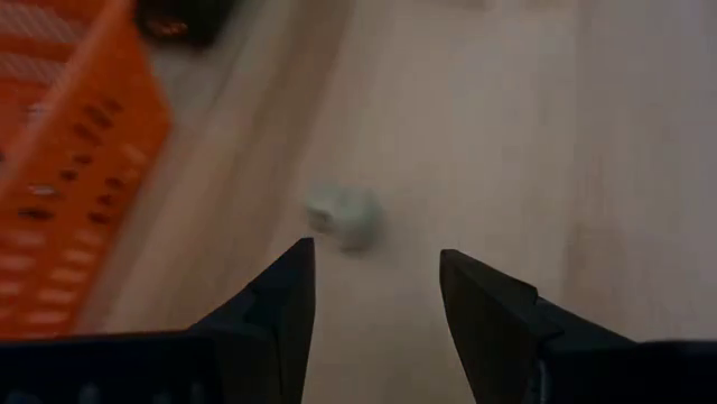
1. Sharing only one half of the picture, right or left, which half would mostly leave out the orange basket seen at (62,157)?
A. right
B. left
A.
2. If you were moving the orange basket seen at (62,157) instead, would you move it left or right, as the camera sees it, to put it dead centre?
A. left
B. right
B.
